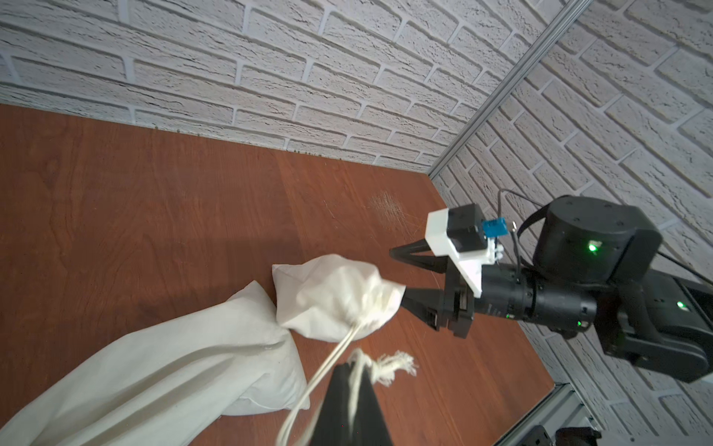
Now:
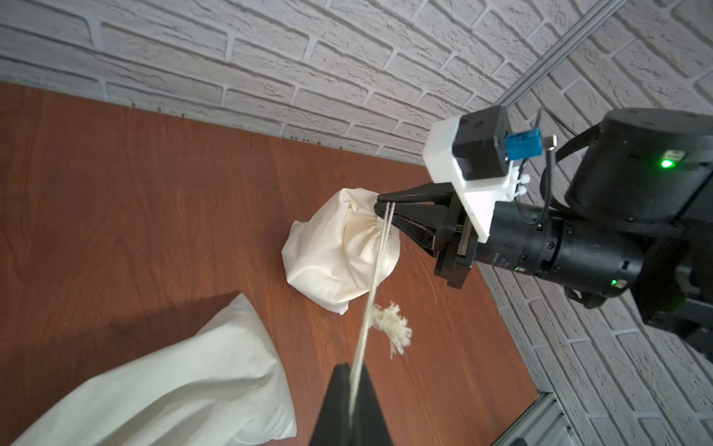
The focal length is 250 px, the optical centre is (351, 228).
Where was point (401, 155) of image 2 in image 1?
[397, 164]
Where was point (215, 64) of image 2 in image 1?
[227, 88]
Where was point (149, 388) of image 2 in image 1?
[177, 346]
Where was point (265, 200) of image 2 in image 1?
[273, 203]
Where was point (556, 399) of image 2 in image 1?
[574, 390]
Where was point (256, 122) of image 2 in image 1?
[262, 138]
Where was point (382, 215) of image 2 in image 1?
moved
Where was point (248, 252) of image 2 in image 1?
[259, 246]
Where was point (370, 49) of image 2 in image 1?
[360, 67]
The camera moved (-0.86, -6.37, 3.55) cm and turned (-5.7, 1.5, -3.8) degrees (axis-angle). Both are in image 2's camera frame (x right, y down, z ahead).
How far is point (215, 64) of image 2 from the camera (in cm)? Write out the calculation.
Same point in image 1: (227, 88)
Lens distortion: small, but non-square pixels can throw off triangulation
Depth by eye ≈ 44.0 cm
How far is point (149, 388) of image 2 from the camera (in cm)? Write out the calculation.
Same point in image 1: (177, 346)
Lens distortion: small, but non-square pixels can throw off triangulation
Depth by eye ≈ 23.7 cm
